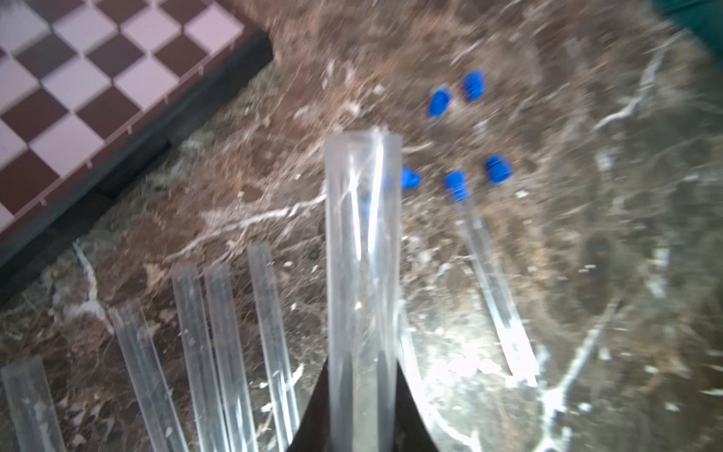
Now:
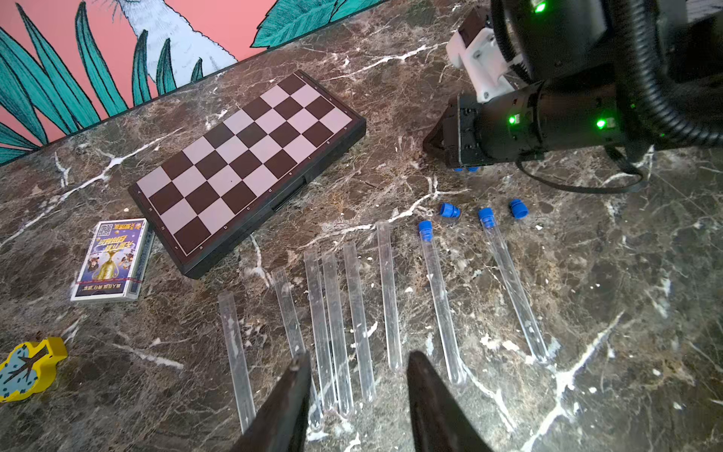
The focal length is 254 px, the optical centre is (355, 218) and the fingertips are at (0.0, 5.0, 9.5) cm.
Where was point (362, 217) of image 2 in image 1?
[273, 198]
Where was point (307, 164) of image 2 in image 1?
[161, 112]
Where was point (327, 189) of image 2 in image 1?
[213, 153]
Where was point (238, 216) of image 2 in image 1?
[23, 219]
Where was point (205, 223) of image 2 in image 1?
out of view
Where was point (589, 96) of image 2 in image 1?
out of view
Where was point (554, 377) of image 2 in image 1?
[542, 400]
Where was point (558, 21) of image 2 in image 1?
out of view
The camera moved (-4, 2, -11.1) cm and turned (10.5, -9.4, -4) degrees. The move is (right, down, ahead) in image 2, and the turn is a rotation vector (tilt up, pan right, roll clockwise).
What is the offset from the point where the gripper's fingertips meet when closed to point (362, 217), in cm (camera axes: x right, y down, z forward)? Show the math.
Match in image 1: (273, 198)
Lens distortion: small
Without the rotation = (273, 198) rotated by (-10.5, 9.4, 4) degrees = (317, 241)
Parallax in x = 317 − 362 = -45 px
Pixels from centre = 317 − 355 = -38 px
Depth = (focal length × move right − pixels from centre × move ahead) / parallax = (254 × (-4) − (-38) × (-11.1)) / (-45) = (-1016 − 421.8) / (-45) = -1437.8 / (-45) = 32.0 cm
Right of the camera = (x − centre x) × depth / focal length = (362 − 355) × 32.0 / 254 = 0.9 cm
Down from the camera = (y − centre y) × depth / focal length = (217 − 218) × 32.0 / 254 = -0.1 cm
Offset = (right, down, depth) − fingertips = (0.9, -0.1, 32.0) − (0.0, 5.0, 9.5) = (0.9, -5.1, 22.5) cm
Between the fingers? no
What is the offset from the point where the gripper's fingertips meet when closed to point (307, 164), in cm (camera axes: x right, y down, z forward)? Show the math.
Match in image 1: (161, 112)
Lens distortion: small
Without the rotation = (161, 112) rotated by (-10.5, 9.4, 4) degrees = (233, 161)
Parallax in x = 233 − 307 = -74 px
Pixels from centre = 233 − 355 = -122 px
Depth = (focal length × move right − pixels from centre × move ahead) / parallax = (254 × (-4) − (-122) × (-11.1)) / (-74) = (-1016 − 1354.2) / (-74) = -2370.2 / (-74) = 32.0 cm
Right of the camera ≈ -6.1 cm
Down from the camera ≈ -6.4 cm
Offset = (right, down, depth) − fingertips = (-6.1, -6.4, 32.0) − (0.0, 5.0, 9.5) = (-6.1, -11.4, 22.5) cm
Between the fingers? no
